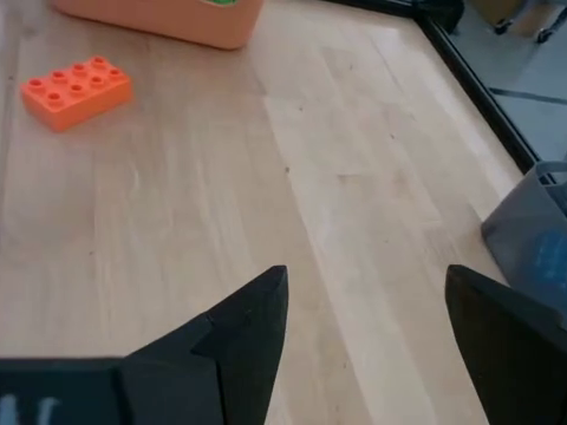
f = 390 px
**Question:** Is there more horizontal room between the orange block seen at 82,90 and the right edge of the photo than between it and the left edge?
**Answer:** yes

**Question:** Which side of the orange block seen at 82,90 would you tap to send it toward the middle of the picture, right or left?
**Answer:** left

